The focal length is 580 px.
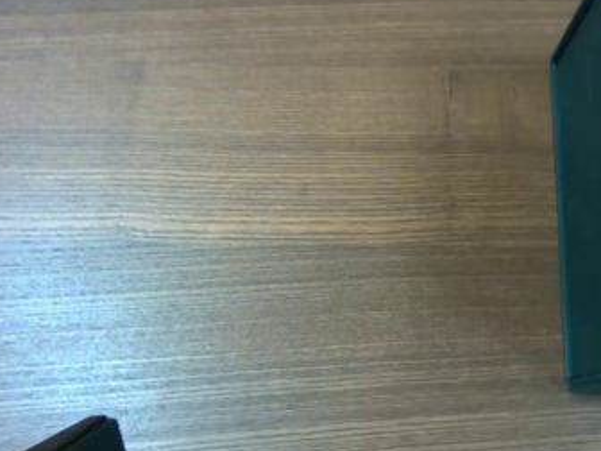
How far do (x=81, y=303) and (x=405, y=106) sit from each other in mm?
185

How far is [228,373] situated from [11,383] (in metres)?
0.09

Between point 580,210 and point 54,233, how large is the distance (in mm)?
248

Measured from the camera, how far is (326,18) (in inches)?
12.98

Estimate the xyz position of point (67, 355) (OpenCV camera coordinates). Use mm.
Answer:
(-102, 58, 278)

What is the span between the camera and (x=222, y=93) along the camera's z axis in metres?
0.32

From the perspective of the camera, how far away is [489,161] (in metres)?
0.29

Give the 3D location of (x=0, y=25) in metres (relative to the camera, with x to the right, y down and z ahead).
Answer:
(-0.156, -0.106, 0.342)

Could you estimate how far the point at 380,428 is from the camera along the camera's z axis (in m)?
0.25

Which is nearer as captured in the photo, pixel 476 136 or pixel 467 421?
pixel 467 421

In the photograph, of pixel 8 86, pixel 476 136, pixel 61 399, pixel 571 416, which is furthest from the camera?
pixel 8 86

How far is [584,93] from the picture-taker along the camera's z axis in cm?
25.7

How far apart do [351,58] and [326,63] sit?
0.01 metres

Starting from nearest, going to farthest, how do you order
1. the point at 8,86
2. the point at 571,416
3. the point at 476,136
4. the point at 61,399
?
the point at 571,416
the point at 61,399
the point at 476,136
the point at 8,86

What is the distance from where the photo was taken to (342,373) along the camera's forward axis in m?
0.26

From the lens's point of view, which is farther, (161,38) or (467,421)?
(161,38)

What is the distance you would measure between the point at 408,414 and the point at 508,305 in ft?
0.23

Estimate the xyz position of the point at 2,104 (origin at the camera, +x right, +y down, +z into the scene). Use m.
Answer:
(-0.148, -0.061, 0.324)

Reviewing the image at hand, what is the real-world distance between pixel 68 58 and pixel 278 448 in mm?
228

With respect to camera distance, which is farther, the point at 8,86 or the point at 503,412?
the point at 8,86

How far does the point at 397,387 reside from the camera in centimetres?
25.9

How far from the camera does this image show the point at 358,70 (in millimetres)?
317

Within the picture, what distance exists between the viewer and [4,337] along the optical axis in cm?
28.3
